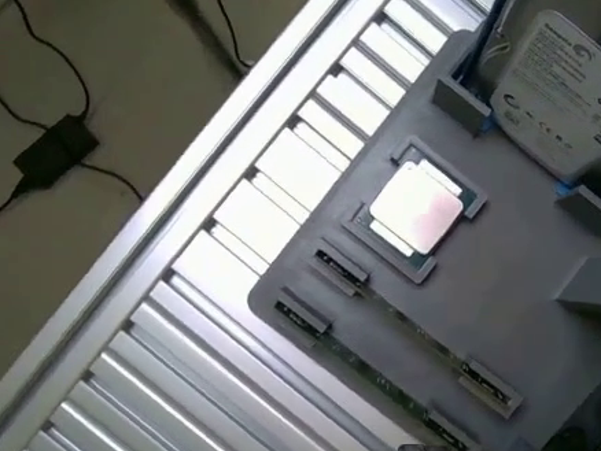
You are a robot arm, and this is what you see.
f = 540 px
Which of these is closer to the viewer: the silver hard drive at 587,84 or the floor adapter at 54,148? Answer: The silver hard drive.
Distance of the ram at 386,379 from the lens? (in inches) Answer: About 12.6 in.
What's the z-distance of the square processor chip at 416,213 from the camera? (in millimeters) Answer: About 302 mm.
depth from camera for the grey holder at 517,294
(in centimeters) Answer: About 31.8 cm.
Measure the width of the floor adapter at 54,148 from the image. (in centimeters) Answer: About 9.5 cm.
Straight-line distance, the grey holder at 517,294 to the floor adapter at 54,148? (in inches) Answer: About 47.1 in.
